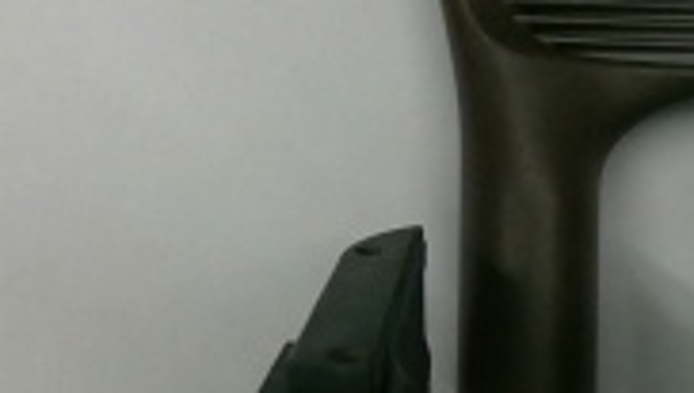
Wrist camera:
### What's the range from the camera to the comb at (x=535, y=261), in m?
From where the picture was taken, the comb at (x=535, y=261) is about 0.091m away.

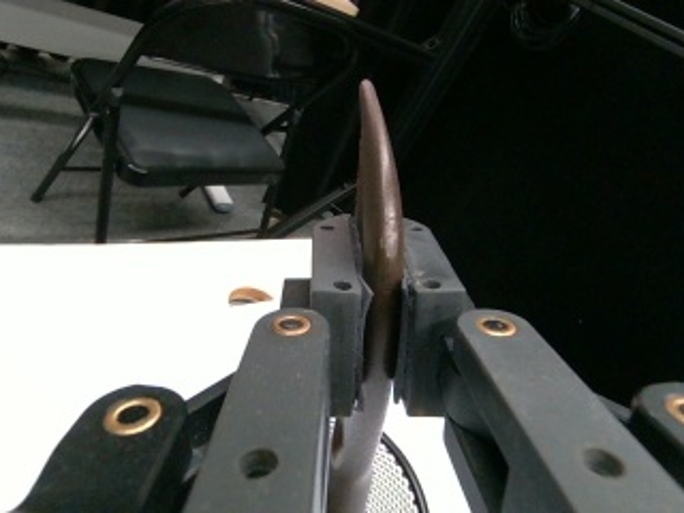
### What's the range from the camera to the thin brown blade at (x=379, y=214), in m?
From where the picture was taken, the thin brown blade at (x=379, y=214) is about 0.092m away.

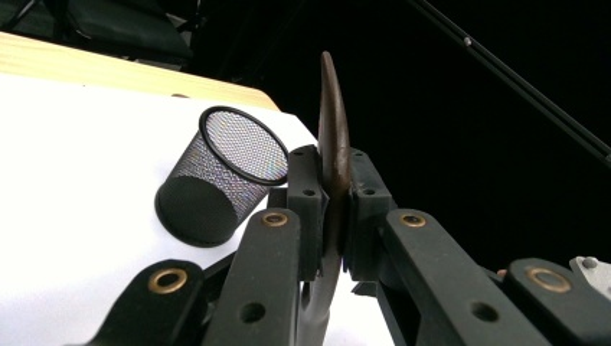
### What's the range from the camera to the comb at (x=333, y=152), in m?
From where the picture was taken, the comb at (x=333, y=152) is about 0.091m away.

